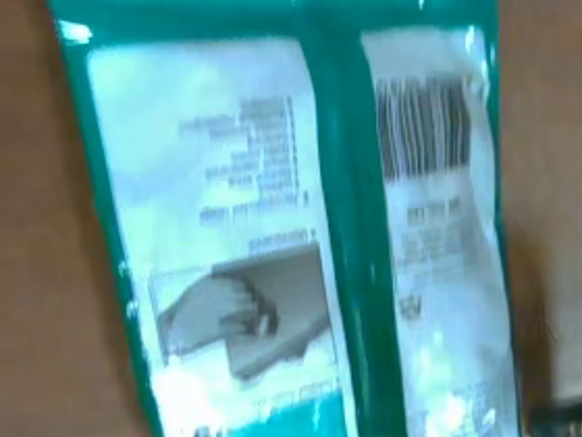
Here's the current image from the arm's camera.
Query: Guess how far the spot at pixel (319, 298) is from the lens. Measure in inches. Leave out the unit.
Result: 8.3
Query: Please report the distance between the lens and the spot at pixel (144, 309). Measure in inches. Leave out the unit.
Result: 7.7
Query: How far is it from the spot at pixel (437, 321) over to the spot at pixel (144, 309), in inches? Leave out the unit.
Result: 3.8
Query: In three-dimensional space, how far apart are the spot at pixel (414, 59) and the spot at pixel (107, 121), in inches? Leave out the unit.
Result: 3.8
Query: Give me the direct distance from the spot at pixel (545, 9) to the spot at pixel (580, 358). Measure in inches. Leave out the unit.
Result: 5.6
